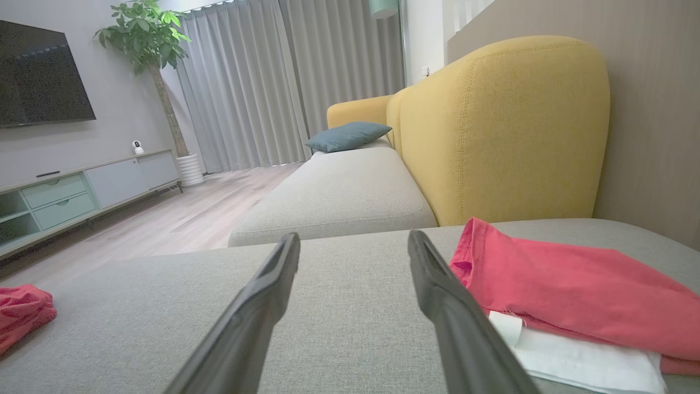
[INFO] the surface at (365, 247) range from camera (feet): 1.4
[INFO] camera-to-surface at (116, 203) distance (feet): 7.2
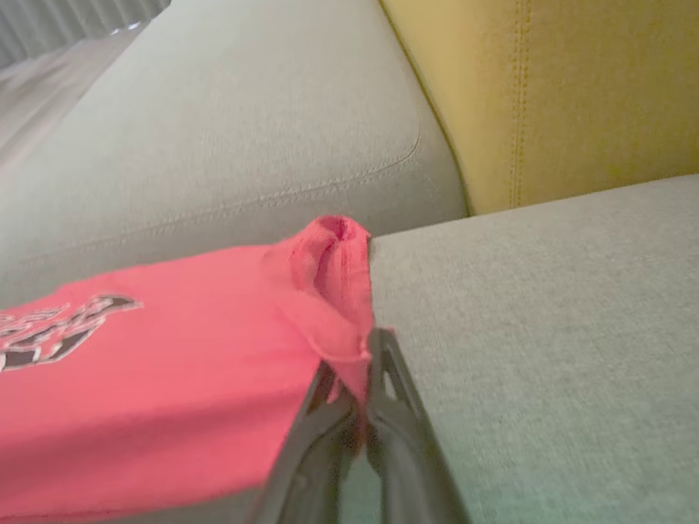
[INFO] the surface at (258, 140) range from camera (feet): 1.5
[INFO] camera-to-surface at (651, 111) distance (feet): 1.1
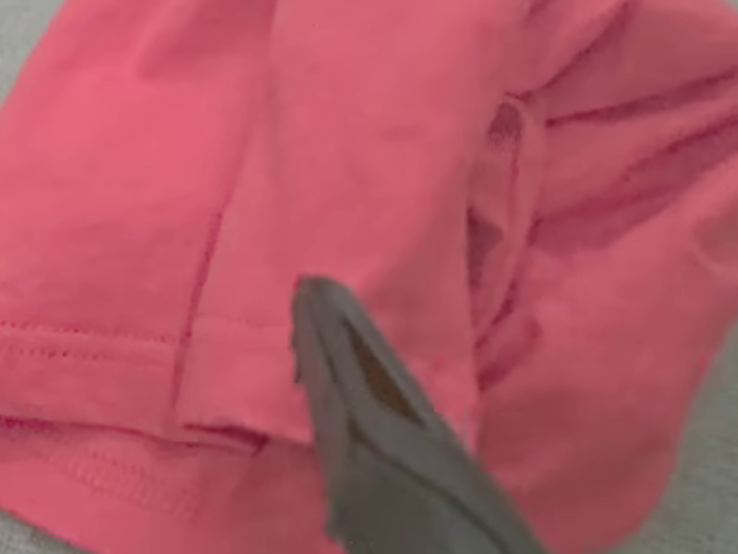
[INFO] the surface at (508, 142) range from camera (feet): 0.6
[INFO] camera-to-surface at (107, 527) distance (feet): 0.5
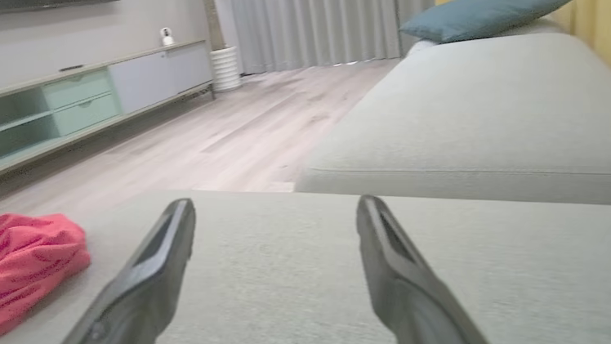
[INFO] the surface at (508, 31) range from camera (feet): 5.2
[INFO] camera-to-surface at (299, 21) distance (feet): 12.7
